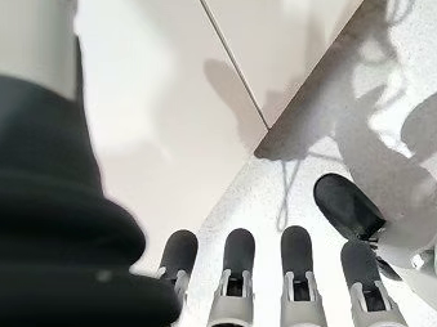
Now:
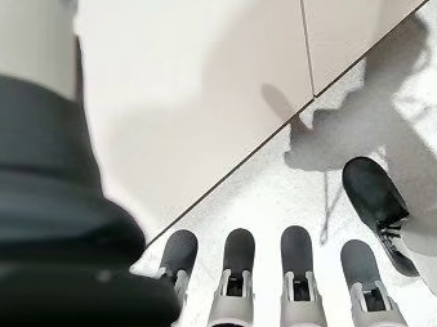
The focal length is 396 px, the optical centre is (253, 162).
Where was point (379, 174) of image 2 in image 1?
[348, 187]
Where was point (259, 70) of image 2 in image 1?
[208, 127]
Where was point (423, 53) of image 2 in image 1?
[362, 61]
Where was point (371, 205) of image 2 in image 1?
[346, 220]
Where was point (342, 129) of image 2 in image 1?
[303, 150]
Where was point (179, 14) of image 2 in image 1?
[112, 117]
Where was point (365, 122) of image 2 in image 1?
[323, 139]
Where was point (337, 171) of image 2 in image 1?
[307, 193]
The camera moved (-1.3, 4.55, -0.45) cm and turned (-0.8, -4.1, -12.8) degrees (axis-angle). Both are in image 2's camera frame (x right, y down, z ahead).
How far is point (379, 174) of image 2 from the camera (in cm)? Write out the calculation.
Same point in image 1: (348, 187)
Lens distortion: small
Without the rotation = (348, 187) rotated by (0.8, 4.1, 12.8) degrees = (371, 206)
Shift in y = 206 - 174 = 32 px
Pixels from centre = 206 - 162 = 44 px
Depth = (focal length · move down - pixels from centre · move ahead) / shift = (396 · 4.55 - 44 · (-0.45)) / 32 = (1801.8 - (-19.8)) / 32 = 1821.6 / 32 = 56.9 cm
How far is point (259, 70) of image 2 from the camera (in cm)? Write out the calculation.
Same point in image 1: (208, 127)
Lens distortion: small
Without the rotation = (208, 127) rotated by (0.8, 4.1, 12.8) degrees = (246, 116)
Shift in y = 116 - 70 = 46 px
Pixels from centre = 116 - 162 = -46 px
Depth = (focal length · move down - pixels from centre · move ahead) / shift = (396 · 4.55 - (-46) · (-0.45)) / 46 = (1801.8 - 20.7) / 46 = 1781.1 / 46 = 38.7 cm
